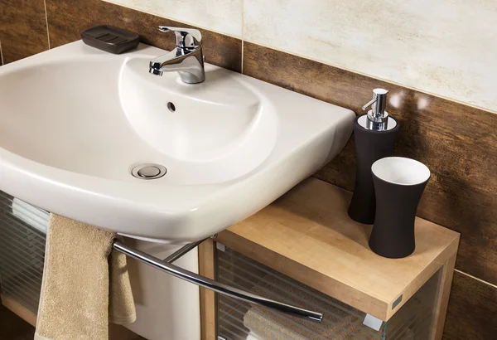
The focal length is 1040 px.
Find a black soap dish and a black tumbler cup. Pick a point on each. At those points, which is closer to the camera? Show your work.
Black soap dish: at (110, 39), depth ≈ 173.7 cm
Black tumbler cup: at (397, 205), depth ≈ 138.9 cm
Comparison: 138.9 < 173.7
Closer to the camera: black tumbler cup
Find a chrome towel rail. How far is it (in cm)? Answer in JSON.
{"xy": [213, 283], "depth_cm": 138.8}
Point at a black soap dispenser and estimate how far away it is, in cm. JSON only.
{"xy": [370, 152], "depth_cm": 145.3}
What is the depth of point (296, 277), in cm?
144.4
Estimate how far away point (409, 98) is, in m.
1.476
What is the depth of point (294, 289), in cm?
148.2
